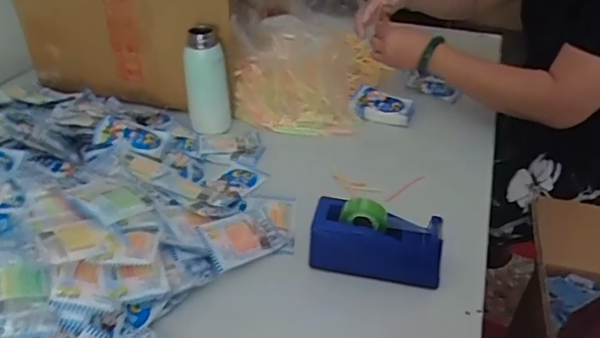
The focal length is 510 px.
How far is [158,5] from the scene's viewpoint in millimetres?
771

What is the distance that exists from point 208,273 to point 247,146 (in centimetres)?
26.4

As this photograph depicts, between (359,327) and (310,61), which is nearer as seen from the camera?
(359,327)

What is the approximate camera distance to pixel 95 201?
574mm

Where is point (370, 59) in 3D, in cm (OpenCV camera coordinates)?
(14.6, -22.7, 105.2)

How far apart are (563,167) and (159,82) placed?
0.718 metres

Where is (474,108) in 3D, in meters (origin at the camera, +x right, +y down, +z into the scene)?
(0.322, -0.111, 0.932)

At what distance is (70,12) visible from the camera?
824 mm

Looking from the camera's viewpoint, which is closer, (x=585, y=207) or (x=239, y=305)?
(x=239, y=305)

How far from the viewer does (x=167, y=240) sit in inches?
21.99

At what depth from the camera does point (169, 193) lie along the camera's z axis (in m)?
0.631

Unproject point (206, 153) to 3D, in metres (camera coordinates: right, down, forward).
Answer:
(-0.142, -0.024, 0.771)

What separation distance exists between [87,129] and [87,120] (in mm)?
42

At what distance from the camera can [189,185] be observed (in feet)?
2.185

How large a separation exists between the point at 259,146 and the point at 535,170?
0.478 m

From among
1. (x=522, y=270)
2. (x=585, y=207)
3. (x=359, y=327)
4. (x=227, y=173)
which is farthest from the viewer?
(x=522, y=270)

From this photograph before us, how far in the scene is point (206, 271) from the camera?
0.575 meters

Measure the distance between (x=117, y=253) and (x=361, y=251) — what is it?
26.3cm

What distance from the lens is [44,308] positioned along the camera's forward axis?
0.472 metres

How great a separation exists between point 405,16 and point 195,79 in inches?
25.27

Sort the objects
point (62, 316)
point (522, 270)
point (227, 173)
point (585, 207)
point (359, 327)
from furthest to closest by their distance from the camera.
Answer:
point (522, 270) > point (585, 207) > point (227, 173) > point (359, 327) > point (62, 316)

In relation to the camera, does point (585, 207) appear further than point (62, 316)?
Yes

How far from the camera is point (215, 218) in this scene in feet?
2.013
